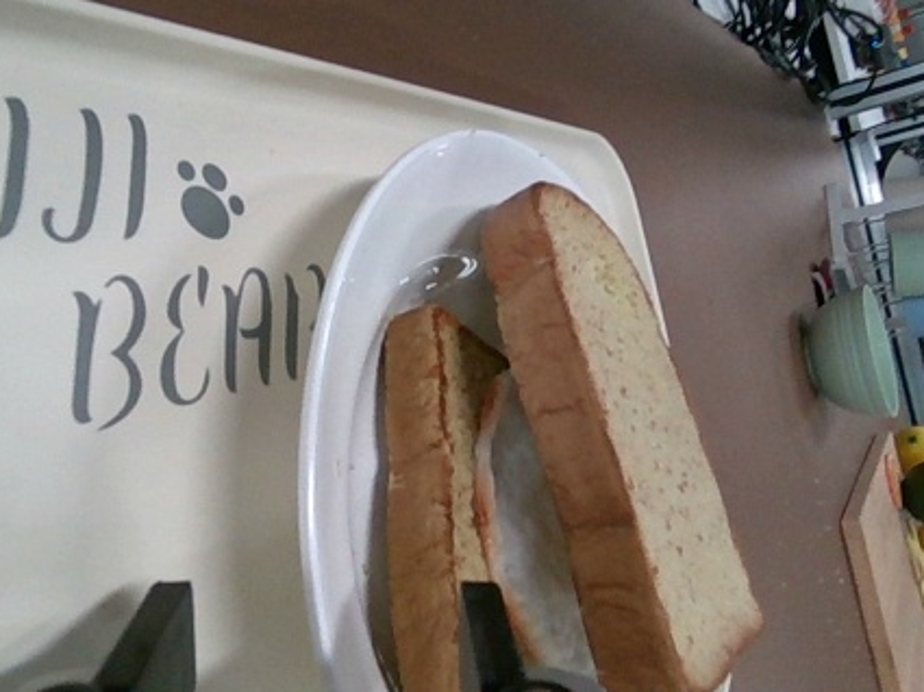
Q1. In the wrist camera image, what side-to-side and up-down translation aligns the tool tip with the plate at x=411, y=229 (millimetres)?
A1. That's 19 mm right and 77 mm up.

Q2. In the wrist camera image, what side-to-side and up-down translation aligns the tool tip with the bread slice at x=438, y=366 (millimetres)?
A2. That's 26 mm right and 42 mm up.

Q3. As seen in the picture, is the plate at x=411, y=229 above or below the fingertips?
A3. In the picture, the plate at x=411, y=229 is above the fingertips.

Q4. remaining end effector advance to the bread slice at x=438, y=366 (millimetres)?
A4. Approx. 57 mm.

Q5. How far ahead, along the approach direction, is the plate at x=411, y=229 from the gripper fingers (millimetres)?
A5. Looks like 62 mm.

